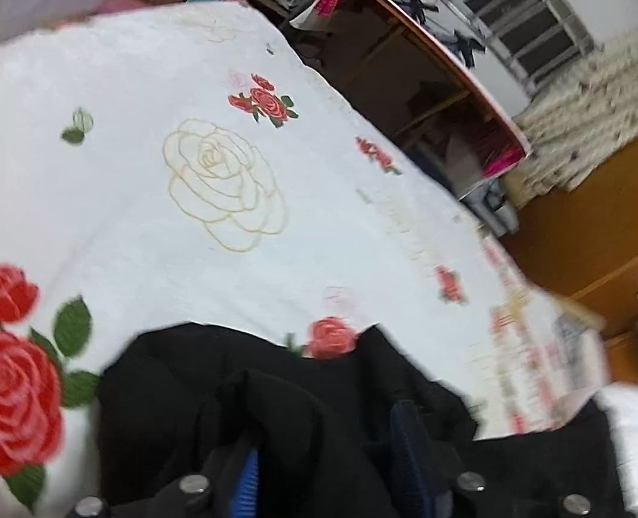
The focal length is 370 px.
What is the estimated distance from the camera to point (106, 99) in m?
0.326

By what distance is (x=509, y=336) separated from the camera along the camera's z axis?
83.0 centimetres

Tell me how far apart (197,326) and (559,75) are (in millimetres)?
1955

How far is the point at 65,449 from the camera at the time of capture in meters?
0.171

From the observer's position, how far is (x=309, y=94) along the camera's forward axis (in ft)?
2.504

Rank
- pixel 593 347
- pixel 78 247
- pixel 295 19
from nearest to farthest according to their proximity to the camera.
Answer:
1. pixel 78 247
2. pixel 295 19
3. pixel 593 347

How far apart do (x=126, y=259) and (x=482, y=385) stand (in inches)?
23.78

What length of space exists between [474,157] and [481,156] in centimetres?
4.6

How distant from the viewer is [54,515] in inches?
5.50

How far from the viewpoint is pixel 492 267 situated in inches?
39.85

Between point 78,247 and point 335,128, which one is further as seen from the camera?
point 335,128

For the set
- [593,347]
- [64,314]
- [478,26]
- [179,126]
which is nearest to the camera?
[64,314]

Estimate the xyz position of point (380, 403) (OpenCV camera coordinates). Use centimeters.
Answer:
(5.3, 12.5, 29.7)

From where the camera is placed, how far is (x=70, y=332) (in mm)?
215

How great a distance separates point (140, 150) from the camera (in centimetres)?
34.5

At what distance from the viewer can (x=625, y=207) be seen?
3.892 ft

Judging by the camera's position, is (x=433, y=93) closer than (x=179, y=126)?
No

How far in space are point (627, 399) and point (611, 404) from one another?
0.084 m

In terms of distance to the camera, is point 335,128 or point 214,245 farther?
point 335,128

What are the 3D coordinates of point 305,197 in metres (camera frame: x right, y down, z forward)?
(-0.020, -0.089, 0.524)

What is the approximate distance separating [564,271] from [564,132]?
0.722 metres

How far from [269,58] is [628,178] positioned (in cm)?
163.1

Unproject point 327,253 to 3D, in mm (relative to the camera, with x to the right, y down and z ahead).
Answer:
(12, -7, 489)
